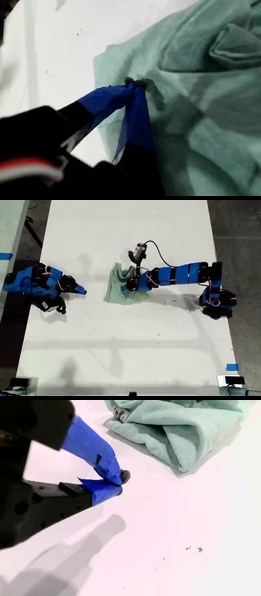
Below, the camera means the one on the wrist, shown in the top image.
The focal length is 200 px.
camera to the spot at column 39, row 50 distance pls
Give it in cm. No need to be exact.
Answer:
About 28 centimetres.
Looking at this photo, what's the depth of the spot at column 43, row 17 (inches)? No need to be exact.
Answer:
About 11 inches.
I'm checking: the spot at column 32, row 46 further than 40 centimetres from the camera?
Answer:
No.
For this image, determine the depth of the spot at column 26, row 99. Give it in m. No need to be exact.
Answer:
About 0.30 metres.
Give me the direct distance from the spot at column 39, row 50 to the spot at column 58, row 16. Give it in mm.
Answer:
About 56 millimetres.
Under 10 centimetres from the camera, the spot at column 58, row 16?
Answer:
No.
